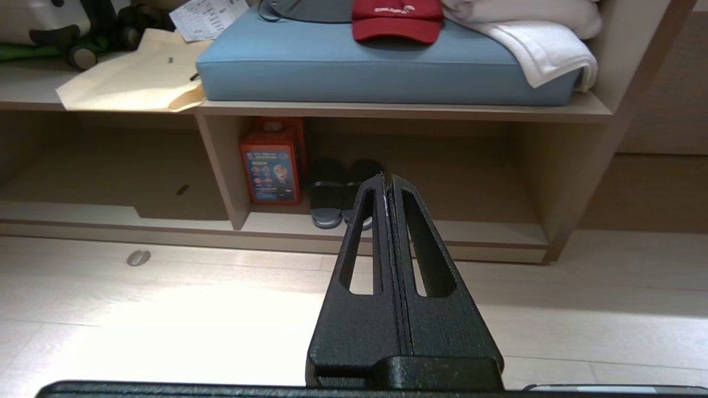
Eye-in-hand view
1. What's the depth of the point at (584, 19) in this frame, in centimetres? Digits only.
69.4
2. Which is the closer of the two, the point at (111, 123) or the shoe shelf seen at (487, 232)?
shoe shelf seen at (487, 232)
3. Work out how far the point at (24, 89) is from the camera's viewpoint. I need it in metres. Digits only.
0.802
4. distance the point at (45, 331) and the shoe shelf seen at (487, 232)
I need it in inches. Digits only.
42.3
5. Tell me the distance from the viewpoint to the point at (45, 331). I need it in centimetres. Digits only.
82.2
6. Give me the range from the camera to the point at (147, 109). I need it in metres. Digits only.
0.693
